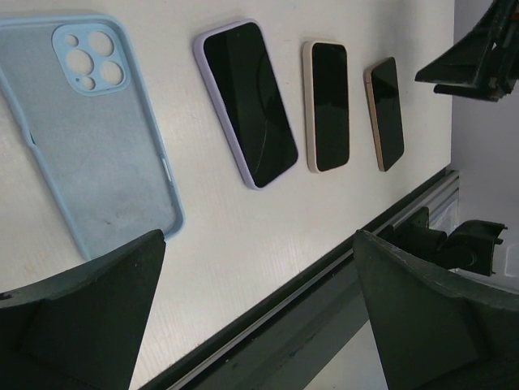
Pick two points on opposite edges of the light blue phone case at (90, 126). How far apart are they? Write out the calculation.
Physical size ~ 8.3 cm
Opposite edges: (29, 146), (151, 107)
Size in pixels = sqrt((151 - 29)**2 + (146 - 107)**2) = 128 px
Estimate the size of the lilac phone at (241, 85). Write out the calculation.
Physical size ~ 14.5 cm
Opposite edges: (222, 27), (273, 179)
Size in pixels = sqrt((273 - 222)**2 + (179 - 27)**2) = 160 px
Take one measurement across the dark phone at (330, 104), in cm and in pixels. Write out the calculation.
Physical size ~ 14.4 cm
Opposite edges: (328, 43), (333, 168)
Size in pixels = sqrt((333 - 328)**2 + (168 - 43)**2) = 125 px
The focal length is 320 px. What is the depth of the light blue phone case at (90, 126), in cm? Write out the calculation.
Distance from the camera = focal length * physical size / size in pixels = 320 * 8.3 / 128 = 20.8 cm
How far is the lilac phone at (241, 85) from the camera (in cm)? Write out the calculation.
Distance from the camera = focal length * physical size / size in pixels = 320 * 14.5 / 160 = 29.0 cm
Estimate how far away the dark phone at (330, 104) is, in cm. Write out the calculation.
Distance from the camera = focal length * physical size / size in pixels = 320 * 14.4 / 125 = 36.9 cm
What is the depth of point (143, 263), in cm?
12.4
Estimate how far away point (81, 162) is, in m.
0.22
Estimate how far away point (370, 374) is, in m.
0.57
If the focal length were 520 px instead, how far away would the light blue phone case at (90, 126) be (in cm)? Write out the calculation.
Distance from the camera = focal length * physical size / size in pixels = 520 * 8.3 / 128 = 33.7 cm
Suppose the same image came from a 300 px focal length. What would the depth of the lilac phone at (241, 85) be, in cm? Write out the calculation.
Distance from the camera = focal length * physical size / size in pixels = 300 * 14.5 / 160 = 27.2 cm
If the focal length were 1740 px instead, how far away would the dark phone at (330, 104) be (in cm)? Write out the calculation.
Distance from the camera = focal length * physical size / size in pixels = 1740 * 14.4 / 125 = 200.4 cm
